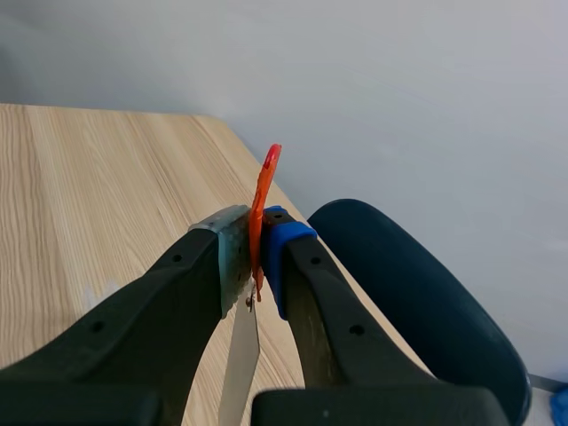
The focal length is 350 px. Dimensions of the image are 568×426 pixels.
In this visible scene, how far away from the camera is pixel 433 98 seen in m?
0.77

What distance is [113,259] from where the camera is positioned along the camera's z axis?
43.7cm

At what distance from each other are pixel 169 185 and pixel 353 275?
35.1 cm

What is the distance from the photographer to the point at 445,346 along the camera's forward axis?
51.4 centimetres

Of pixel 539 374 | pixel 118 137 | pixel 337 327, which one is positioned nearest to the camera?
pixel 337 327

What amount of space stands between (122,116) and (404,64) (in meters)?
0.59

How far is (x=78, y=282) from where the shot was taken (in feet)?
1.30

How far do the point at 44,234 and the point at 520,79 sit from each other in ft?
3.00

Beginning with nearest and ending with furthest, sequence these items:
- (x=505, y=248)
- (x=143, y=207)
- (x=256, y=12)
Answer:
(x=143, y=207) < (x=256, y=12) < (x=505, y=248)

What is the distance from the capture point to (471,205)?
0.95 meters

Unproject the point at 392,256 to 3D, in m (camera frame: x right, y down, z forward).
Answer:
(0.175, 0.076, 0.588)

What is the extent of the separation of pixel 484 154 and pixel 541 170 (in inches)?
6.48

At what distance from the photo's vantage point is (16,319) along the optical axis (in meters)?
0.34

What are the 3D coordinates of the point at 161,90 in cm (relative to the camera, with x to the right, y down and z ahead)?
(-29.0, -27.4, 78.7)

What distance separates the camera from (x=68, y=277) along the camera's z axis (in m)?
0.40

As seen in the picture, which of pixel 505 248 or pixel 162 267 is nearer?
pixel 162 267

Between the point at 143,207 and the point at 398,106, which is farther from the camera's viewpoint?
the point at 398,106

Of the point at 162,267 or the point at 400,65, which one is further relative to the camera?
the point at 400,65

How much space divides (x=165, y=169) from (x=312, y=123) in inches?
14.73

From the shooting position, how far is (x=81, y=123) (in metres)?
0.62

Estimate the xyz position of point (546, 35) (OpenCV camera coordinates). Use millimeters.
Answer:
(510, -349, 679)

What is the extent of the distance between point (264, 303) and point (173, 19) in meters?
0.60

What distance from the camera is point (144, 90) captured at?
785 mm
